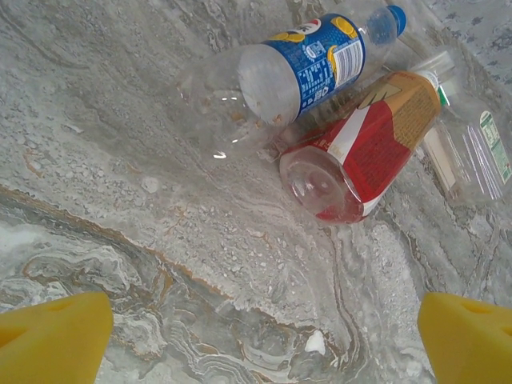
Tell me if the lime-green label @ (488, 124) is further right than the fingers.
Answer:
Yes
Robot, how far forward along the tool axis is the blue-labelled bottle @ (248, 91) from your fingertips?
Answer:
Approx. 4.3 in
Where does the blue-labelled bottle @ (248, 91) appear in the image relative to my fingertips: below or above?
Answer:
Above
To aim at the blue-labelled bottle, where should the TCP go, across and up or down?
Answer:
Left 0.4 in, up 1.9 in
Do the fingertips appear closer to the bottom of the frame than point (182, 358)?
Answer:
No
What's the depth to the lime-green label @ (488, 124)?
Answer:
Approx. 12.3 in
